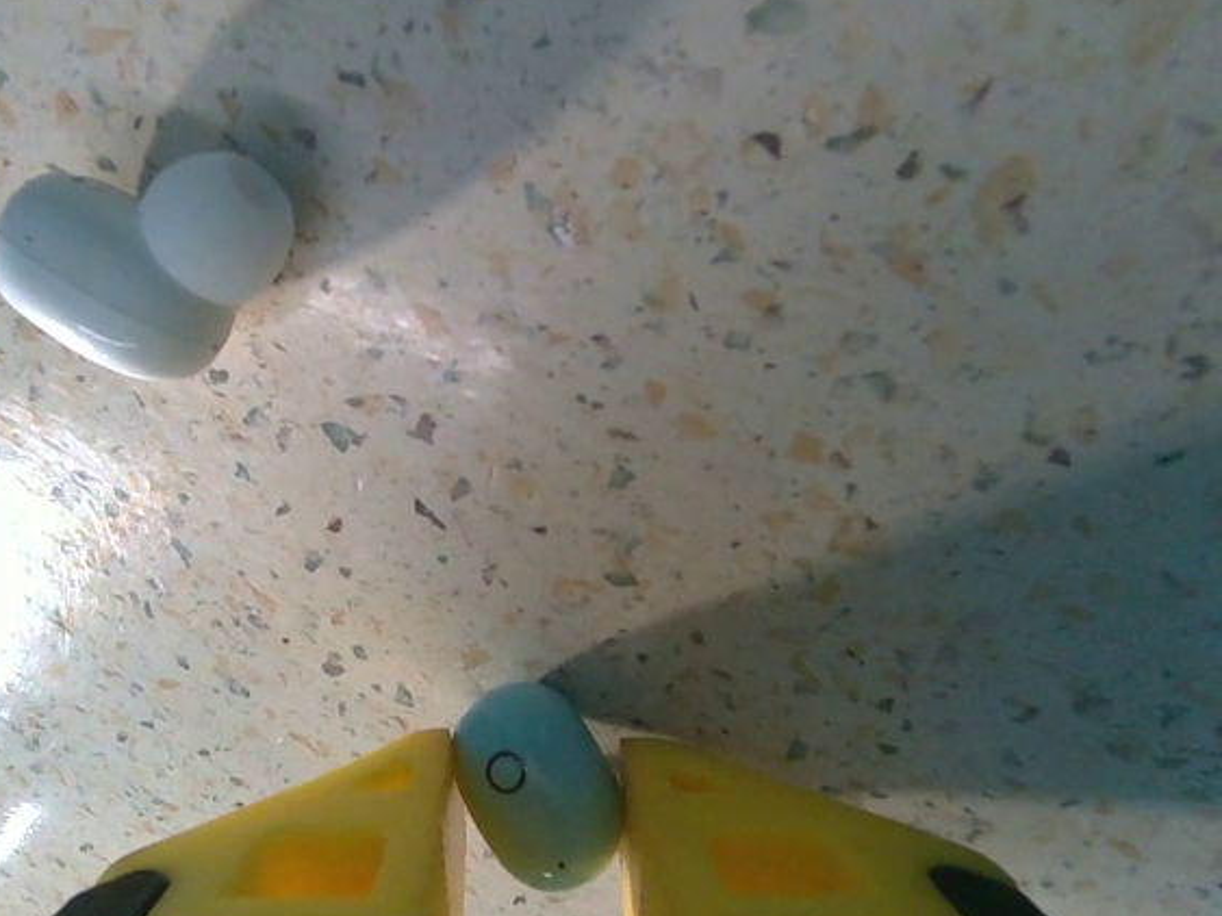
Prompt: Estimate the earbud at column 139, row 283's real width, not how big it looks in the image.
Response: 1.5 cm.

Prompt: Longest visible extent of the earbud at column 139, row 283?
Response: 2.5 cm.

Prompt: How far does the camera sit from the earbud at column 139, row 283?
A. 6.9 cm B. 3.9 cm
Response: A. 6.9 cm

